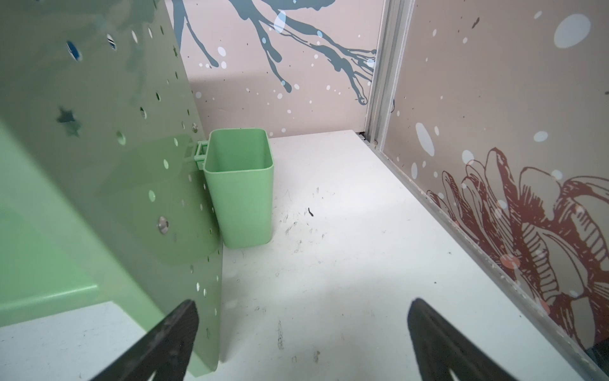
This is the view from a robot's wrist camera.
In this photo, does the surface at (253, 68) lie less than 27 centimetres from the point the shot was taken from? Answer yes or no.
no
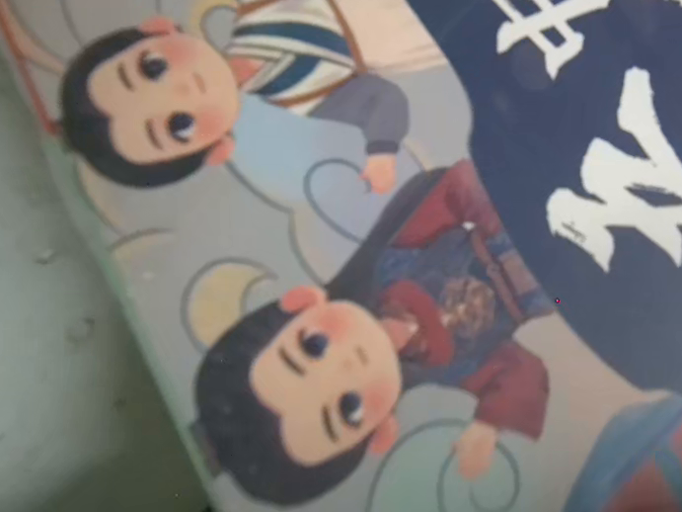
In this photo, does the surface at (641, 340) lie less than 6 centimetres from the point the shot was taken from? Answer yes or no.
no
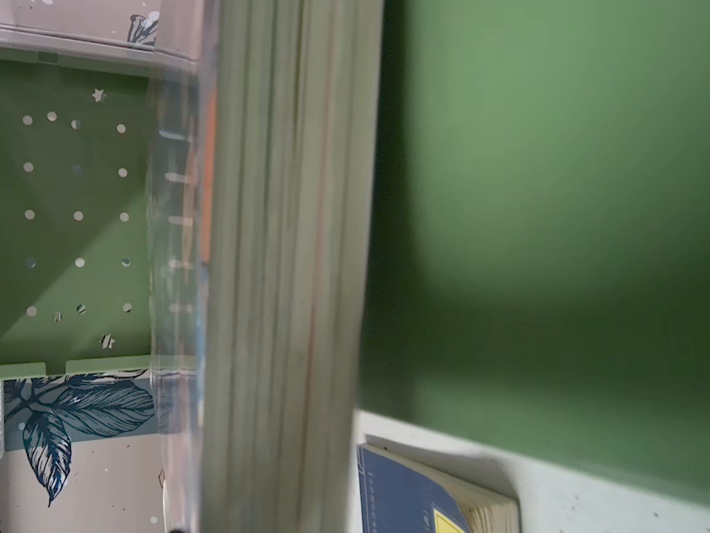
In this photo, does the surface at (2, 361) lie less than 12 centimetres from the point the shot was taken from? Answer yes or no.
no
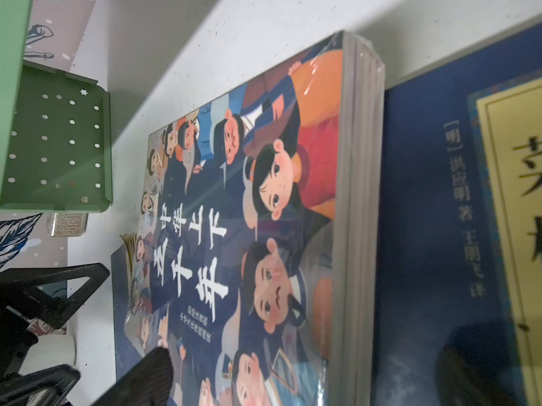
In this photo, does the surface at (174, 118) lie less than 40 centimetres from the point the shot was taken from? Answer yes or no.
yes
